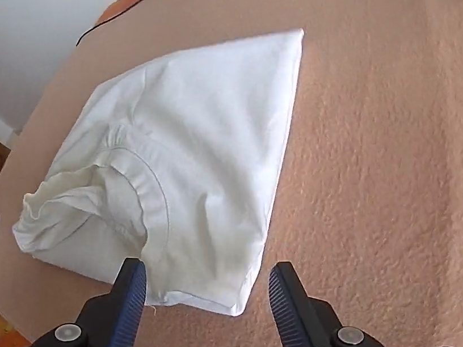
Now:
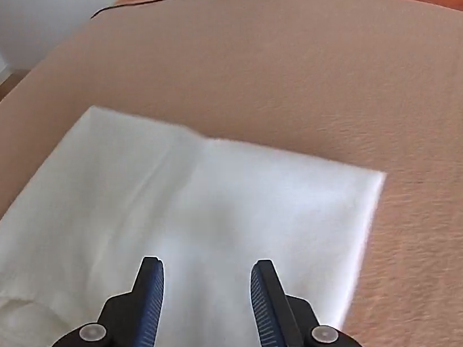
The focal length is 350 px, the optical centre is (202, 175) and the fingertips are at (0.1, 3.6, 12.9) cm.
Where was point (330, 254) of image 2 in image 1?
[268, 72]
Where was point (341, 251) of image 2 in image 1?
[276, 68]
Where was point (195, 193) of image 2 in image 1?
[168, 87]
